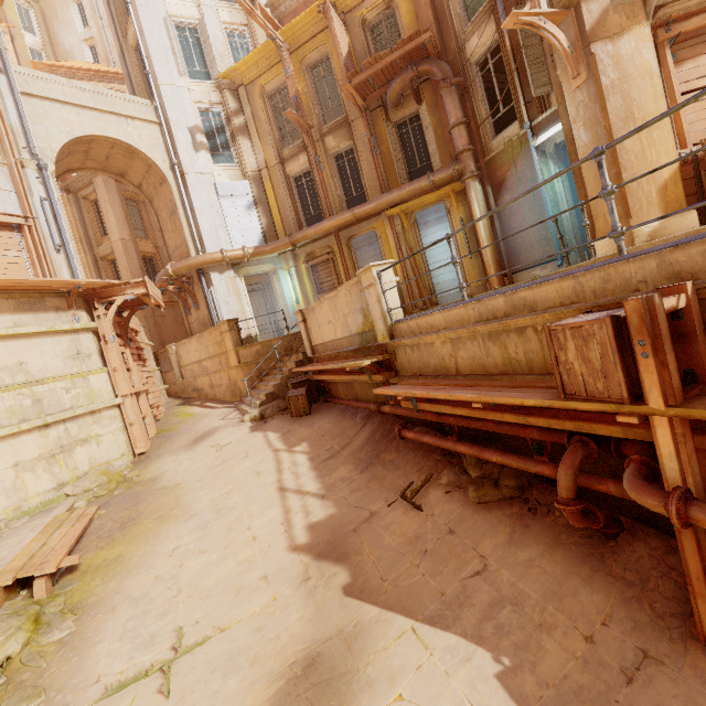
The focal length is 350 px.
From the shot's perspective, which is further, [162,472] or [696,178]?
[162,472]

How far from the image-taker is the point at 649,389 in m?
2.41

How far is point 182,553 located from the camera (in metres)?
5.56

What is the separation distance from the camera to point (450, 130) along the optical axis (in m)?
12.4

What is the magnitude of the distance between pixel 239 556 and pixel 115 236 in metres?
22.7

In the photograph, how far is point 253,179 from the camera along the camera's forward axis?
1656cm

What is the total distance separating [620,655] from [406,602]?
183 centimetres

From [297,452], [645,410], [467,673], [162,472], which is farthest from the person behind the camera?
[162,472]

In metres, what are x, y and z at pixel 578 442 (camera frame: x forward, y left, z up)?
(3.39, -2.17, -0.86)

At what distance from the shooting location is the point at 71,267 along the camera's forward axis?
11.1 meters

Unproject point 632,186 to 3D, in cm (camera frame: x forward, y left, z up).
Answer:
(619, -490, 291)

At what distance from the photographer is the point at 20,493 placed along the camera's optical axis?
768cm

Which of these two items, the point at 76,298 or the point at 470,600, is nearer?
the point at 470,600

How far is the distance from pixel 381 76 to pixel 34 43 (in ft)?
124

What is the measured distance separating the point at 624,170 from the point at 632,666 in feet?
23.3

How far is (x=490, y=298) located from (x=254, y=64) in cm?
1788

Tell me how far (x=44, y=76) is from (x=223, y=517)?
1699 cm

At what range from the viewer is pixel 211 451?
9.22 m

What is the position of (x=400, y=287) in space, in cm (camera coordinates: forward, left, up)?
(1492, -203, 277)

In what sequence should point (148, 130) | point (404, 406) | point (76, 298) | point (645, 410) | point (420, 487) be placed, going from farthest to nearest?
1. point (148, 130)
2. point (76, 298)
3. point (404, 406)
4. point (420, 487)
5. point (645, 410)

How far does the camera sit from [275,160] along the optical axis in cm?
1644

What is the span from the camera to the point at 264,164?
54.2 ft

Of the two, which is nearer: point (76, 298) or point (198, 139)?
point (76, 298)
